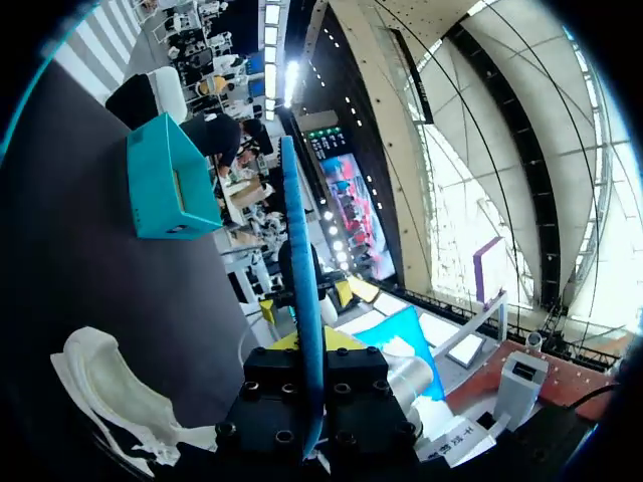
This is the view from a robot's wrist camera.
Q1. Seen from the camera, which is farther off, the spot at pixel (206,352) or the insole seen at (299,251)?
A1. spot at pixel (206,352)

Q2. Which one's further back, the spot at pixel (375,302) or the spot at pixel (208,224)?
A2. spot at pixel (375,302)

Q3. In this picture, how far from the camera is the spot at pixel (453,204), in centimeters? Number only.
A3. 458.7

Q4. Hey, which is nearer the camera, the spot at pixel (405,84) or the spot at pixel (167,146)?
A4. spot at pixel (167,146)

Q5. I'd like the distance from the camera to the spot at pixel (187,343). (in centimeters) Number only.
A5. 42.0

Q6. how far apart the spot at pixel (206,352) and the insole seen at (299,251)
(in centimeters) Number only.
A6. 60.3

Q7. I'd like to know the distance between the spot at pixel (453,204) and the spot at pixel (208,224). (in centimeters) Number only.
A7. 558.1

